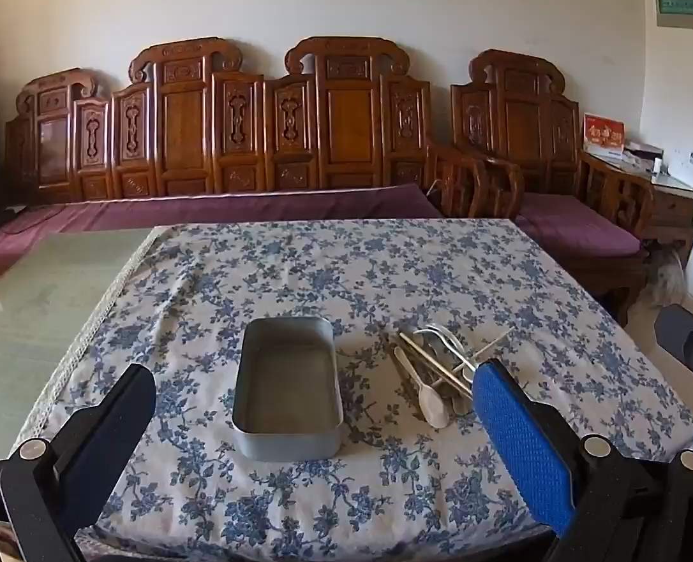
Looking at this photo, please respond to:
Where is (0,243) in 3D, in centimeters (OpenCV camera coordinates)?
(-134.2, -12.1, 108.3)

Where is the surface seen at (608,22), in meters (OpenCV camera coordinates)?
(1.446, -1.324, 1.396)

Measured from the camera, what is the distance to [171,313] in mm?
637

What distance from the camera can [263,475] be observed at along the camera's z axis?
1.285ft

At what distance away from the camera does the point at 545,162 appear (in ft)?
5.39

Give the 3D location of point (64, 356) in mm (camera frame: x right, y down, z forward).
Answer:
(-456, 133, 514)

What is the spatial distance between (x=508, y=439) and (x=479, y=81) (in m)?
1.79

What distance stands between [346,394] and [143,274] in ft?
1.68

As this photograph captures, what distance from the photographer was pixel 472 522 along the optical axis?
0.34 meters

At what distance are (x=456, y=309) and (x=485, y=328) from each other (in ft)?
0.22

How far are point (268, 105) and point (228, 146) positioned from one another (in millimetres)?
240

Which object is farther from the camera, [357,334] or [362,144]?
[362,144]

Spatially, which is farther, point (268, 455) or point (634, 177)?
point (634, 177)

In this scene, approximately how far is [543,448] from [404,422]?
414 mm

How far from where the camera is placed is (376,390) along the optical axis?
20.32 inches

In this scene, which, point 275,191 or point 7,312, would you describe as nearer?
point 7,312

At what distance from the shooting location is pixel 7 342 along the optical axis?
51.6cm

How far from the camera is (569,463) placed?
7.1 centimetres

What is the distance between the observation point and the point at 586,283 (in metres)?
1.23

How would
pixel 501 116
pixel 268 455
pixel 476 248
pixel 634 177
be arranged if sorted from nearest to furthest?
pixel 268 455, pixel 476 248, pixel 634 177, pixel 501 116

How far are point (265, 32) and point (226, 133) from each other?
1.566 feet

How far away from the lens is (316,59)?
1437mm

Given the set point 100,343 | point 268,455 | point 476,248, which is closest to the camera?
point 268,455
